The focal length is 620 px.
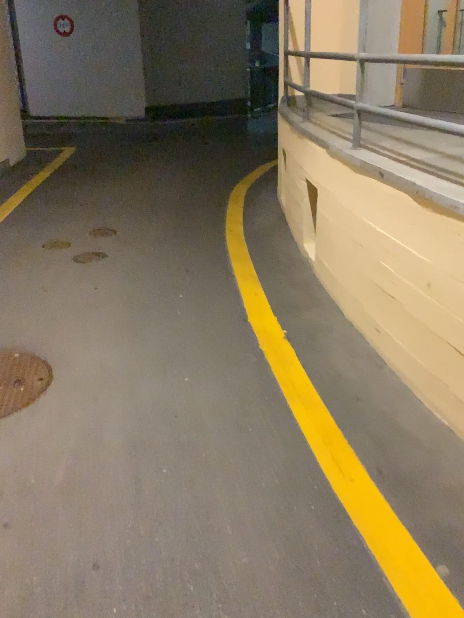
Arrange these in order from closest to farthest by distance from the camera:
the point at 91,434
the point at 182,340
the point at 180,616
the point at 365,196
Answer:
the point at 180,616 → the point at 91,434 → the point at 365,196 → the point at 182,340

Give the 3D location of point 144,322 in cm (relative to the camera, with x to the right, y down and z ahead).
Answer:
(-50, 8, 358)

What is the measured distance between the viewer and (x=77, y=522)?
6.94ft

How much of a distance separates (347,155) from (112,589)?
244cm

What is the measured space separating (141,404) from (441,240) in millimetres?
1450

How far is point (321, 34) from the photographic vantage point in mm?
4282

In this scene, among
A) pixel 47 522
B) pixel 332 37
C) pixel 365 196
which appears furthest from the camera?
pixel 332 37

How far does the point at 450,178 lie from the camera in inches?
101

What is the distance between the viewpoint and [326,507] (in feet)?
7.01

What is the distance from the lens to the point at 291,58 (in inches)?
180

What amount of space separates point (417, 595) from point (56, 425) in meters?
1.58

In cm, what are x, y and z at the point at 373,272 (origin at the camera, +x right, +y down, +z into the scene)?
(71, -18, 311)

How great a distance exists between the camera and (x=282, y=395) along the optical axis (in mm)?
2811

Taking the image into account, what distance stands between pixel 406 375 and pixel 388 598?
122cm

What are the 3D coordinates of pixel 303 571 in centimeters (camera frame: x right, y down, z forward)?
(21, 79, 188)

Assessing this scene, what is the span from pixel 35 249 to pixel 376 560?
3.72 meters

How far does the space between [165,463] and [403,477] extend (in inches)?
34.8

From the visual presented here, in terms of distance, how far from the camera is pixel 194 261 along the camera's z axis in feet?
14.8

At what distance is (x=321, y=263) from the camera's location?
4.06m

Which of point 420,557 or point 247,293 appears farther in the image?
point 247,293

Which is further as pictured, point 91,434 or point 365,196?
point 365,196

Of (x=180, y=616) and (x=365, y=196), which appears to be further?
(x=365, y=196)

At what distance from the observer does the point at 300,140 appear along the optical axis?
14.7 feet
